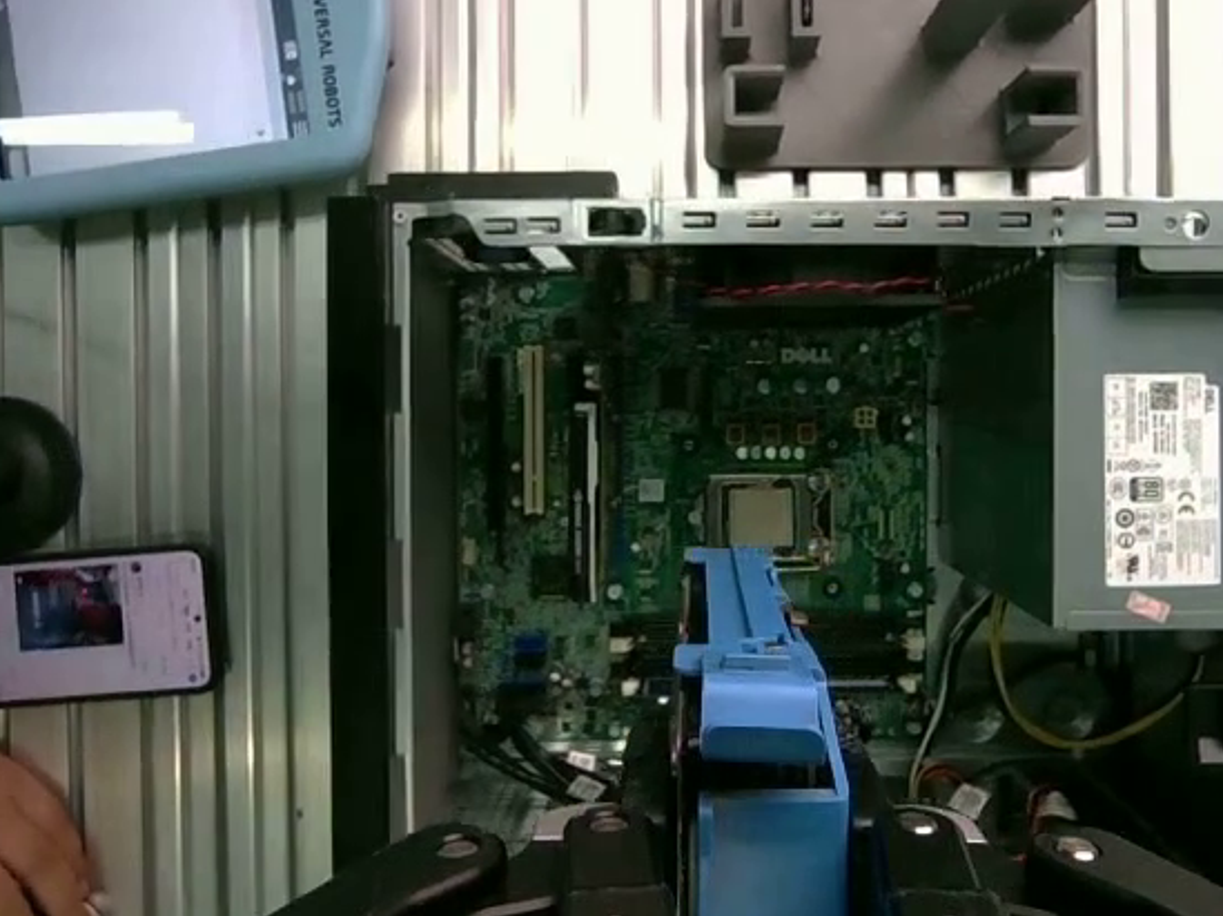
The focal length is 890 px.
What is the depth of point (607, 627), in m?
0.450
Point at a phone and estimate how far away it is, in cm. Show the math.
Pixel: (101, 622)
Opposite edges: (93, 554), (103, 698)
Size in pixels = √((103 − 93)² + (698 − 554)²) = 144 px
Real size ≈ 7.7 cm
Depth = focal length × real size / size in pixels = 890 × 7.7 / 144 = 47.6 cm
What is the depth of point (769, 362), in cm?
45.9
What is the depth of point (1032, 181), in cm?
47.4
